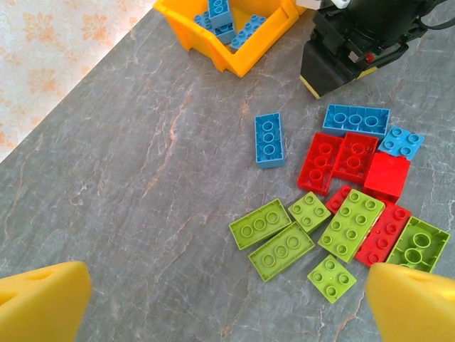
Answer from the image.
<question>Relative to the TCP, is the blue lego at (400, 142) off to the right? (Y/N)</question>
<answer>Y.</answer>
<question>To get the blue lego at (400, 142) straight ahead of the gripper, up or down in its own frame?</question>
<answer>In the end effector's frame, the vertical direction toward the blue lego at (400, 142) is down.</answer>
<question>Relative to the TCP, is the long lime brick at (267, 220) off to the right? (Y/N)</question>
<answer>Y.</answer>
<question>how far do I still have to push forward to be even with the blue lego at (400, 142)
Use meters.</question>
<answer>0.201 m ahead.</answer>
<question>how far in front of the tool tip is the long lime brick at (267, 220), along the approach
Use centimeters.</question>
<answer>About 18.3 cm along the axis.</answer>
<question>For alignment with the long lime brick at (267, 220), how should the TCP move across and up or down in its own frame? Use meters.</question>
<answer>Move the gripper 0.044 m right and 0.109 m down.</answer>
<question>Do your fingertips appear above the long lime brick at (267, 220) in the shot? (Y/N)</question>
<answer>N.</answer>
